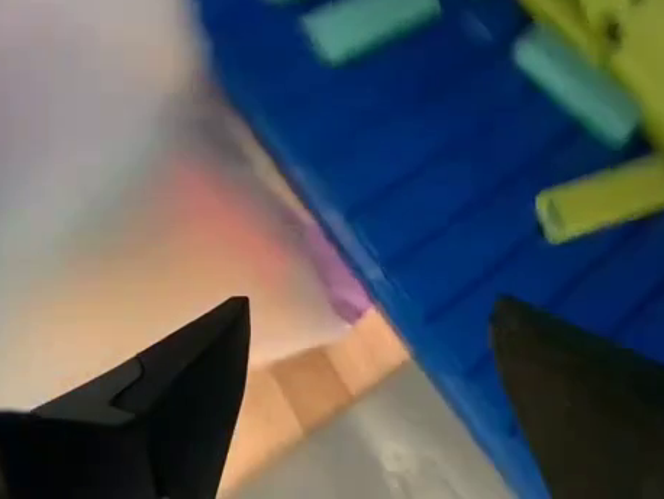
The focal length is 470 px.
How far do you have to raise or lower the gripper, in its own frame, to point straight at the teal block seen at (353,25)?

7.5 centimeters up

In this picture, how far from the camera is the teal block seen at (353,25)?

about 24.9 centimeters

